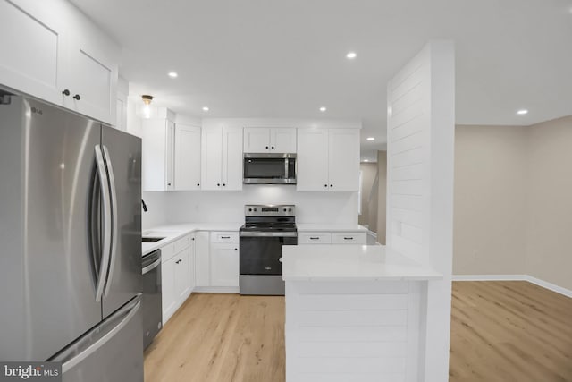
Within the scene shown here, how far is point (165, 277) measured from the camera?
2834mm

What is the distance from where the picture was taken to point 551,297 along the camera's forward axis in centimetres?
367

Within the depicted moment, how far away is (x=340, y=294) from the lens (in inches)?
68.6

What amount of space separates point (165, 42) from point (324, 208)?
327 centimetres

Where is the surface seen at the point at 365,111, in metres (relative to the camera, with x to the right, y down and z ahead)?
(1.09, -1.09, 3.58)

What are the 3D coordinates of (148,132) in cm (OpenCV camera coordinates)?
(-185, -78, 353)

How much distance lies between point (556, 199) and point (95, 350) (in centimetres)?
570

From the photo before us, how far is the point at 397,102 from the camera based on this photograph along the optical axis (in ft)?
7.50

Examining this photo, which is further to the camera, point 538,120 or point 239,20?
point 538,120

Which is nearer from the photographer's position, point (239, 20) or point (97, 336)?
point (97, 336)

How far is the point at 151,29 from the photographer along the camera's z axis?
68.4 inches

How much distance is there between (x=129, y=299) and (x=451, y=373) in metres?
2.53

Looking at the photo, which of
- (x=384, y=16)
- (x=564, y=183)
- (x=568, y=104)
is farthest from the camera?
(x=564, y=183)

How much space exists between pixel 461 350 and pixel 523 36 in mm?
2614

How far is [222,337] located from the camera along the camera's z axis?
8.64ft

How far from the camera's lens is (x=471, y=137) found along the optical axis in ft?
14.2

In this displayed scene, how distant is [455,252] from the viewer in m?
4.28

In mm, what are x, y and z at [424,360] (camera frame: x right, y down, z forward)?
(914, 1117, 1721)

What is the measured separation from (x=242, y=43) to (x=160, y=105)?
6.52 ft

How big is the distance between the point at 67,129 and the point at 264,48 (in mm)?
1378

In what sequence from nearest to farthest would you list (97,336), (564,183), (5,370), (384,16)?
(5,370)
(97,336)
(384,16)
(564,183)

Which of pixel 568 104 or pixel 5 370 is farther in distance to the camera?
pixel 568 104

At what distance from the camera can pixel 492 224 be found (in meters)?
4.31
